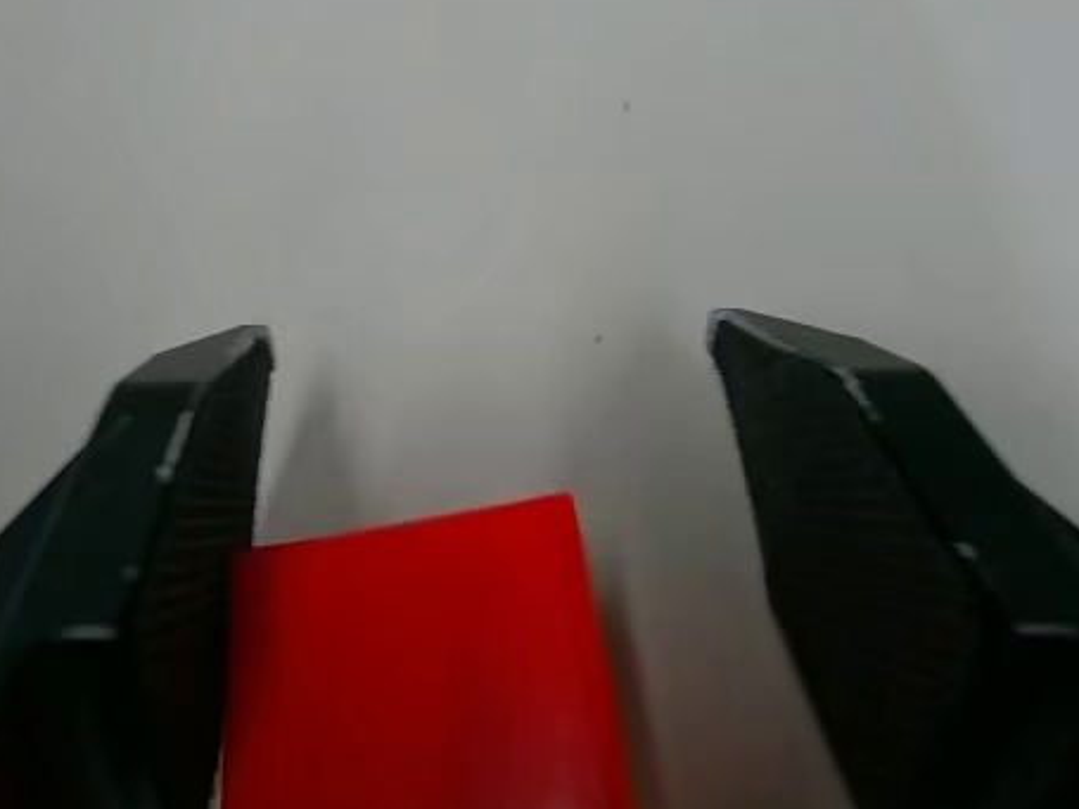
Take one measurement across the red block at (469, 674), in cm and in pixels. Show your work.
Actual span ~ 3.0 cm
Edges: (231, 674), (610, 674)
Apparent span = 610 - 231 = 379 px
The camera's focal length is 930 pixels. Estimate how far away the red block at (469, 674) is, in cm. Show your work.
Depth = focal length * actual span / apparent span = 930 * 3.0 / 379 = 7.4 cm
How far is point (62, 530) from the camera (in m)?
0.064
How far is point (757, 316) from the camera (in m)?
0.102
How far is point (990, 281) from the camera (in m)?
0.103
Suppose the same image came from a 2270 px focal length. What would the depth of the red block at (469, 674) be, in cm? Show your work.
Depth = focal length * actual span / apparent span = 2270 * 3.0 / 379 = 18.0 cm
